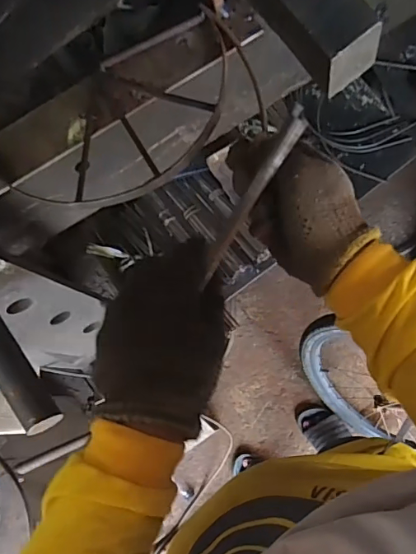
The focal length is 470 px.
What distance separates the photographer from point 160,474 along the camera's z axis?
0.955 feet

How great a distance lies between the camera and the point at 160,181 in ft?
1.399

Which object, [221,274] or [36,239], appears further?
[221,274]

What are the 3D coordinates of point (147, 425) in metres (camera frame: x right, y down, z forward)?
(-0.038, 0.096, 0.296)

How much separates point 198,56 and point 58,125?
0.444ft

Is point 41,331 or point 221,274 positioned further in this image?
point 221,274

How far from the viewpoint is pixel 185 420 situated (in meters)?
0.308

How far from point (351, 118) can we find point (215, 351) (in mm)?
830

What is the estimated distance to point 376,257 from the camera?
347mm

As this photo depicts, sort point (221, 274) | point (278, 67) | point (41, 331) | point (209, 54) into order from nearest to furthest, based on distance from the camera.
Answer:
point (209, 54) → point (278, 67) → point (41, 331) → point (221, 274)

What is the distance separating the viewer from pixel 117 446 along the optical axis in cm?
29.6

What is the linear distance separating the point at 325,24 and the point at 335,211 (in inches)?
5.66

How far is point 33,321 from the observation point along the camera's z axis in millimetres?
743

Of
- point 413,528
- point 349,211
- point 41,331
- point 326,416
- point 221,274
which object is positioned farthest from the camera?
point 326,416

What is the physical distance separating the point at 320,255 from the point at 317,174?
0.191ft

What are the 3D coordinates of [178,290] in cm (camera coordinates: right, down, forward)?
(-1.9, 1.2, 33.9)

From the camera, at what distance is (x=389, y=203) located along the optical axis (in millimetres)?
1318

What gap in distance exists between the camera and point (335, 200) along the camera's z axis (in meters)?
0.354

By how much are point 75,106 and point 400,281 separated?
31.9 cm

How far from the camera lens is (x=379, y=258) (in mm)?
346

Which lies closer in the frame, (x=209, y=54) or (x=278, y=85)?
(x=209, y=54)

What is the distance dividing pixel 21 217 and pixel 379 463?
0.483 metres

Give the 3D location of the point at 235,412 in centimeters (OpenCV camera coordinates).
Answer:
(7.8, 39.0, 130.1)
